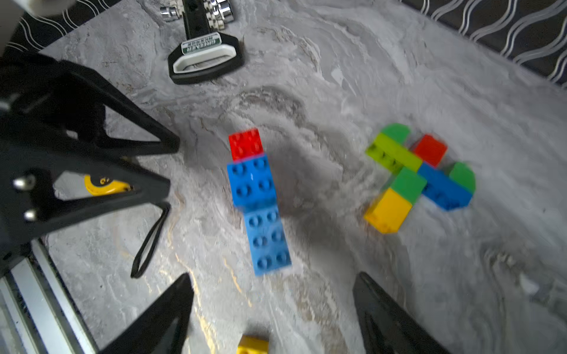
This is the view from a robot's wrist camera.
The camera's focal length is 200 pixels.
<question>How far apart are the fingertips and the long blue brick (centimetres)? Don't use digits.</question>
<answer>Eight centimetres.</answer>
